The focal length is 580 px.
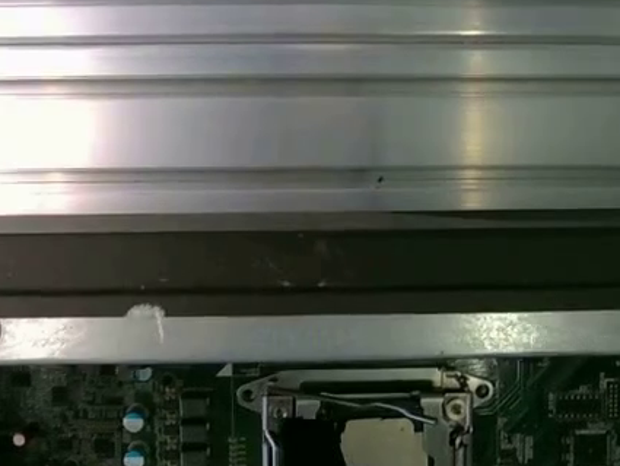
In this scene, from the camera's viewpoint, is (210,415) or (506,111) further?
(506,111)

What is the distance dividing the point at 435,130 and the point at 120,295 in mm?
200

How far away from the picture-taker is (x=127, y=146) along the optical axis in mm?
243

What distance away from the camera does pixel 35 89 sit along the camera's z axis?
0.24m

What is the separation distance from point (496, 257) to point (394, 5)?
0.20 m

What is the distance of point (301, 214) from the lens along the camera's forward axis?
252mm

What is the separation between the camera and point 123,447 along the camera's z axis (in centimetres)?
23.0

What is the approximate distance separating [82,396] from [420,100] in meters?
0.19

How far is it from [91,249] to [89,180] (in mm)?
181

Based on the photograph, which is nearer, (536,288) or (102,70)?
(536,288)

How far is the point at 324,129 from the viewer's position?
0.25 metres

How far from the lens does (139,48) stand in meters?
0.24

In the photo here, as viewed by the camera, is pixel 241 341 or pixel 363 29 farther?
pixel 363 29

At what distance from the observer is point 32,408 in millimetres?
227

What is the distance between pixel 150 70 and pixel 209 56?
26mm

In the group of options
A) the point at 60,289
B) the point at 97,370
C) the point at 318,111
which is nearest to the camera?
the point at 60,289

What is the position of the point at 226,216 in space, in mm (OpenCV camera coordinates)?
(-36, -7, 250)

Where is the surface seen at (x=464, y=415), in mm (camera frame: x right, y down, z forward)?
(61, 73, 236)

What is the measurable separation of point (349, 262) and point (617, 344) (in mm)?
40

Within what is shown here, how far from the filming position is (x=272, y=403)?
0.23m

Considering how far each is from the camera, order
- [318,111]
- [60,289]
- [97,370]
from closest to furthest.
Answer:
[60,289], [97,370], [318,111]

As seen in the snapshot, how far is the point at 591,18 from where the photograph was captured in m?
0.26

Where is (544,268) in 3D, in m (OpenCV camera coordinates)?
(0.033, 0.005, 0.083)
